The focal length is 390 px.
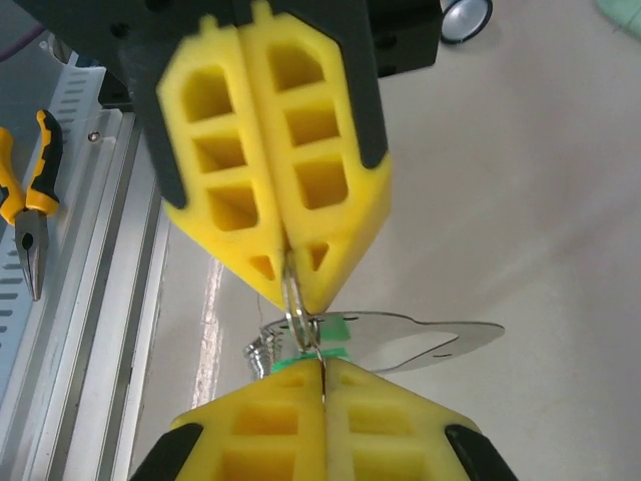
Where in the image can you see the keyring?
(295,306)

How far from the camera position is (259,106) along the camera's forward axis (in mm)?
82

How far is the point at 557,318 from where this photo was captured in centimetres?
23.4

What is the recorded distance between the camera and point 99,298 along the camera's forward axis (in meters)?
0.263

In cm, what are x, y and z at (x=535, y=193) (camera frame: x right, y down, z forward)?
(14.9, -3.2, 26.9)

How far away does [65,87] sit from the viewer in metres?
0.344

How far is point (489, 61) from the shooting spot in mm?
320

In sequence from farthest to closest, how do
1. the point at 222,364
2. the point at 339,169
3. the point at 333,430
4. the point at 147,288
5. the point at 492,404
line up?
the point at 147,288 → the point at 222,364 → the point at 492,404 → the point at 339,169 → the point at 333,430

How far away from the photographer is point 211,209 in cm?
8.6

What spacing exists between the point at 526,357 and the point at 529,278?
0.049m

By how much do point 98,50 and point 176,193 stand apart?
4.7 cm

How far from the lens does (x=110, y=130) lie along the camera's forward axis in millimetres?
321

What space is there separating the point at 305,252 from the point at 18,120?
1.206 ft

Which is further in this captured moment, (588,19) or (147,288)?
(588,19)

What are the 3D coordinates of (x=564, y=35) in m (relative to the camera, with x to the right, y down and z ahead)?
(0.205, -0.171, 0.325)

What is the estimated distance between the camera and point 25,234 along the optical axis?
267 mm

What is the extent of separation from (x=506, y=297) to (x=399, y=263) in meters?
0.068

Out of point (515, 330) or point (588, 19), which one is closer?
point (515, 330)
